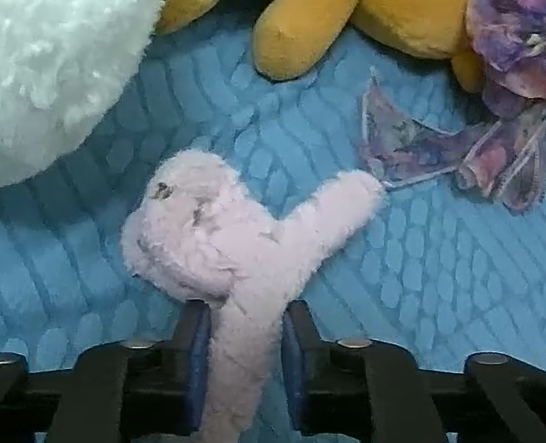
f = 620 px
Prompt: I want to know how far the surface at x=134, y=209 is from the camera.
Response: It's 20.1 centimeters away.

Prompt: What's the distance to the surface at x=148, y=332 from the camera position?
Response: Looks like 18.4 centimeters.

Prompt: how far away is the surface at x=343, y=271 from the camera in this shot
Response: The surface at x=343, y=271 sits about 22.6 centimeters away.

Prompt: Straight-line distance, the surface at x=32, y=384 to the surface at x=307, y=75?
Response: It's about 19.6 centimeters.

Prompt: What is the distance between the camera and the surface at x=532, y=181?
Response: That's 27.0 centimeters.

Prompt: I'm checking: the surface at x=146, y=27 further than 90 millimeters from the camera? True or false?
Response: true

